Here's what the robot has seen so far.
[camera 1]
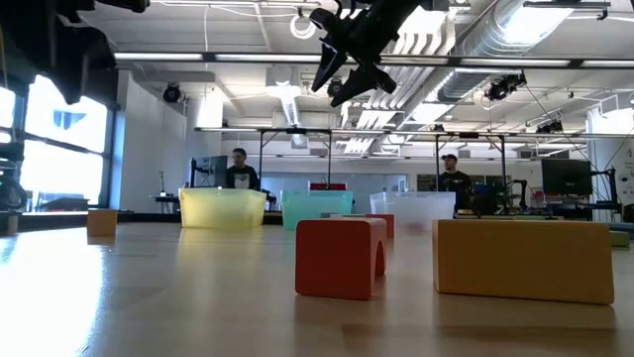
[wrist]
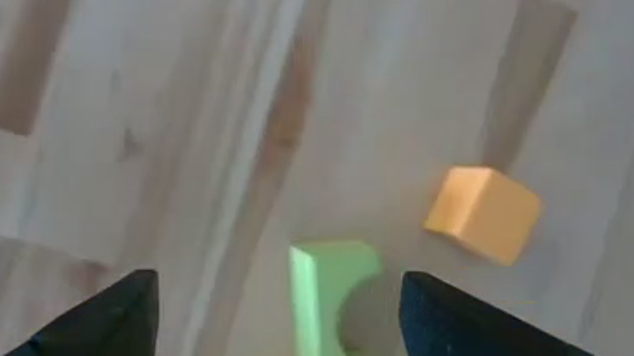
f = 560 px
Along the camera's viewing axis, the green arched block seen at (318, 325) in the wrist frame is two hundred ten millimetres out.
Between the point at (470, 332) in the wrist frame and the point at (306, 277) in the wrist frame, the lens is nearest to the point at (470, 332) in the wrist frame.
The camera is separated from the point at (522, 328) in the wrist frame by eighty-six millimetres.
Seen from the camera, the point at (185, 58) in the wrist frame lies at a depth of two hundred nineteen millimetres.
